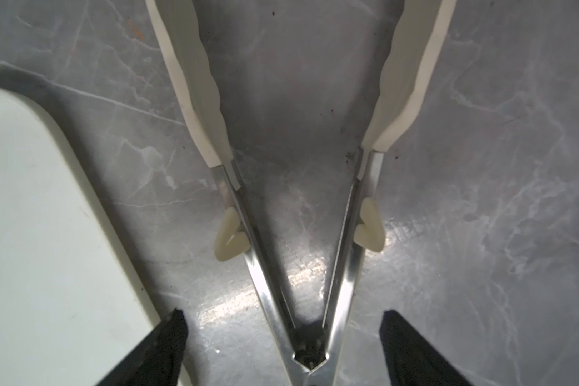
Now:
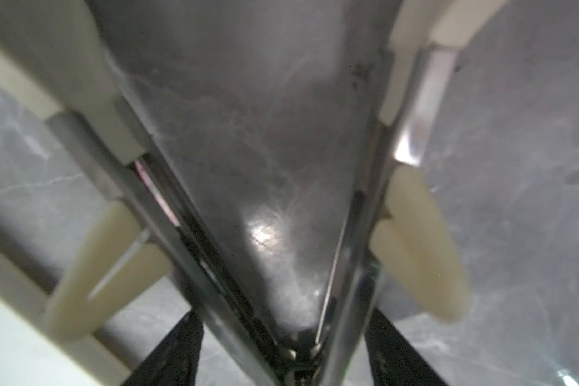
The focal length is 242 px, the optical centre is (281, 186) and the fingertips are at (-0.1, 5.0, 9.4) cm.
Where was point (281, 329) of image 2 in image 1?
[297, 320]
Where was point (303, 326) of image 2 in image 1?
[313, 318]
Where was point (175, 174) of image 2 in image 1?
[248, 201]
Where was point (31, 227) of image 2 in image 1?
[147, 231]
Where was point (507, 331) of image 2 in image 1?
[454, 329]
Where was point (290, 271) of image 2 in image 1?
[307, 271]
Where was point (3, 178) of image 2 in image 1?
[143, 198]
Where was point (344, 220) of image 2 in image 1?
[341, 236]
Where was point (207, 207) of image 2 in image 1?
[261, 223]
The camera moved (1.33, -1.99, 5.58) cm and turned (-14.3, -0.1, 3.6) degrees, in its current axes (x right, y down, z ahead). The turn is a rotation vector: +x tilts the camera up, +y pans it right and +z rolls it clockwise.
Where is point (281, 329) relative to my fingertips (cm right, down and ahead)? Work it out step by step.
In image 1: (297, 320)
Lens distortion: small
With the camera's turn undone = (297, 320) rotated by (14.3, 0.1, -3.6) degrees = (302, 248)
Disparity in y = 248 - 329 = -81 px
Pixels from centre = 248 - 186 = 62 px
Depth = (focal length · move down - pixels from centre · move ahead) / disparity = (242 · (-1.99) - 62 · 5.58) / (-81) = (-481.58 - 345.96) / (-81) = -827.54 / (-81) = 10.2 cm
Right of the camera ≈ 0.0 cm
Down from the camera ≈ 5.7 cm
From the fingertips = (right, down, depth) - fingertips = (0.0, 5.7, 10.2) - (-0.1, 5.0, 9.4) = (0.1, 0.7, 0.8) cm
Between the fingers? yes
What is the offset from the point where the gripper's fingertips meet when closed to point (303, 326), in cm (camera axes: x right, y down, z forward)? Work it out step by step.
In image 1: (313, 318)
Lens distortion: small
With the camera's turn undone = (313, 318) rotated by (14.3, 0.1, -3.6) degrees = (316, 246)
Disparity in y = 246 - 326 = -80 px
Pixels from centre = 246 - 186 = 60 px
Depth = (focal length · move down - pixels from centre · move ahead) / disparity = (242 · (-1.99) - 60 · 5.58) / (-80) = (-481.58 - 334.8) / (-80) = -816.38 / (-80) = 10.2 cm
Right of the camera ≈ 0.9 cm
Down from the camera ≈ 5.6 cm
From the fingertips = (right, down, depth) - fingertips = (0.9, 5.6, 10.2) - (-0.1, 5.0, 9.4) = (1.0, 0.6, 0.8) cm
Between the fingers? yes
